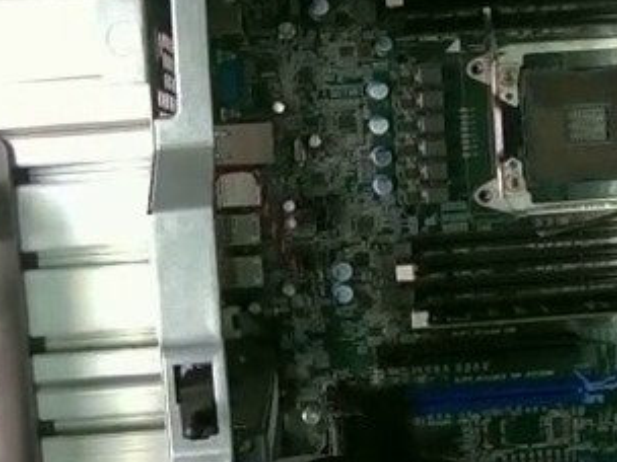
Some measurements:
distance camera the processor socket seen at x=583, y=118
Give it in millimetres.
347 millimetres
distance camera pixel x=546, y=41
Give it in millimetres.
345 millimetres
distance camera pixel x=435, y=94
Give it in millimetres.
343 millimetres
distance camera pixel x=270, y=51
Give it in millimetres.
347 millimetres
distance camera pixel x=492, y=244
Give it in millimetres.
352 millimetres
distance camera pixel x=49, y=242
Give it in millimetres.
374 millimetres
